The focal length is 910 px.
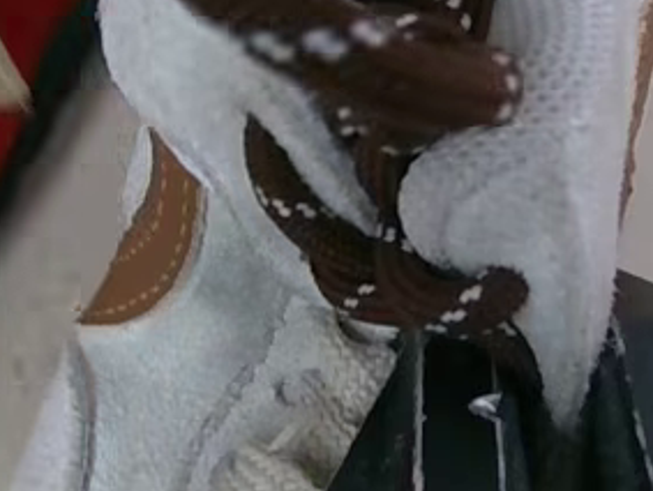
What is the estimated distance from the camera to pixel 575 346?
0.221 feet

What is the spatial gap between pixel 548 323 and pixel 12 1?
4.37 inches

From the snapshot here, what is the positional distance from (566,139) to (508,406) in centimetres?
2.1

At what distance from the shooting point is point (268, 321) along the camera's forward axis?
96mm

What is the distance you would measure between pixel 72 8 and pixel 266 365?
0.276 ft

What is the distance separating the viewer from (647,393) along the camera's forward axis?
6.5 centimetres

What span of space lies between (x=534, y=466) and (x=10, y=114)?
0.355ft

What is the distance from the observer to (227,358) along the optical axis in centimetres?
9.8

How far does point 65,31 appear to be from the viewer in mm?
154

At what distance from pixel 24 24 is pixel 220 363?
0.252 feet

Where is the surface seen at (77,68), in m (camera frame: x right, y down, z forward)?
(-0.040, -0.029, 0.153)

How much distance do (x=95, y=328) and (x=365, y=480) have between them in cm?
5.0

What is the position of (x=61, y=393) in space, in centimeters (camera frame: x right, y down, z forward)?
(-3.0, 1.7, 10.8)

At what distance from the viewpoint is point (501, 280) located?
6.4 cm

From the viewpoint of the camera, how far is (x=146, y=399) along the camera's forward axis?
10.2 cm

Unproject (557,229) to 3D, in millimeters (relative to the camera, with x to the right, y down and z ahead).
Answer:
(16, -1, 62)

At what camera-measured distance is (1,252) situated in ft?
0.491

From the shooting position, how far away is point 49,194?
0.149 metres
